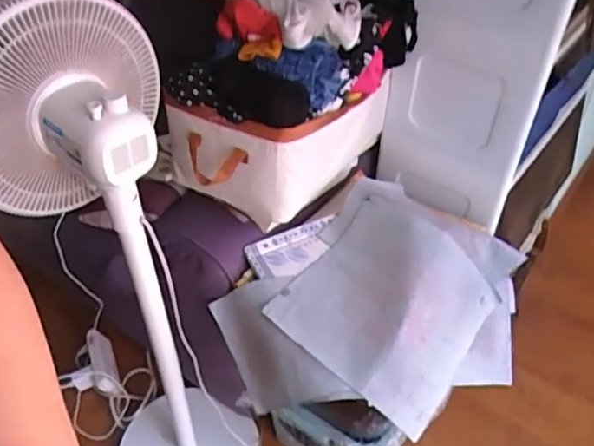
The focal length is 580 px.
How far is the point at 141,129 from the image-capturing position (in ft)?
2.37

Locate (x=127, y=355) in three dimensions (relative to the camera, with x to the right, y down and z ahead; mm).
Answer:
(-472, 367, 1587)

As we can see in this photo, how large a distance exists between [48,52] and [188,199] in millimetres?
504

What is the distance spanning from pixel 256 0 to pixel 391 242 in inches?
19.28

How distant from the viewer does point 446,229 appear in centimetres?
109.2

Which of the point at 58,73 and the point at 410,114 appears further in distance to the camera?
the point at 410,114

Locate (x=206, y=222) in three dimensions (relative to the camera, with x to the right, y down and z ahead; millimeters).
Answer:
(-181, -1, 1151)

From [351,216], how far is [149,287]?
0.41 metres

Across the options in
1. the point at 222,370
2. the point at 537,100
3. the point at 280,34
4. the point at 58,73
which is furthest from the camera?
the point at 222,370

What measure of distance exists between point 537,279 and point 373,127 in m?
0.86

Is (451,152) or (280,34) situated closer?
(280,34)

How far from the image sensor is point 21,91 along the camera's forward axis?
2.360 ft

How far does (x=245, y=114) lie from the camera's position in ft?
3.20

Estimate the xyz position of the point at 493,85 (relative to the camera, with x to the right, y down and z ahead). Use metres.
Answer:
(0.354, -0.248, 1.064)

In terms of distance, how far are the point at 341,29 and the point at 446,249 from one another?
1.414 ft

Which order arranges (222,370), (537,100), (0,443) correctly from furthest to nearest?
(222,370), (537,100), (0,443)

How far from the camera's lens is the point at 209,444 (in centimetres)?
136.5

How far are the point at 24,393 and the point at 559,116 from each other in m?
1.35

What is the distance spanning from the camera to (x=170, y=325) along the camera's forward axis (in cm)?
105.5

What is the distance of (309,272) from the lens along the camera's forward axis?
1.08 metres

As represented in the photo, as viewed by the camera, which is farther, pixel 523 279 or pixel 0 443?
pixel 523 279

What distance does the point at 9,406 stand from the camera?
31.5cm

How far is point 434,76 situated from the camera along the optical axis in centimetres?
108.6
